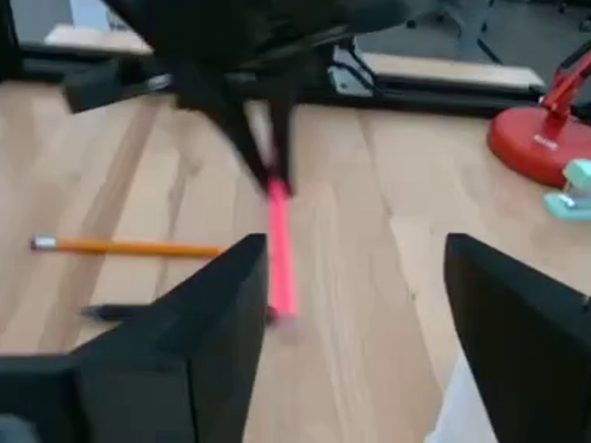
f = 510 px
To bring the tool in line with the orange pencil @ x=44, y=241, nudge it left.
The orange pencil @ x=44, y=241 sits 38 centimeters from the camera.
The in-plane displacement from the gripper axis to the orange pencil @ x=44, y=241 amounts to 21 centimeters to the left and 13 centimeters down.
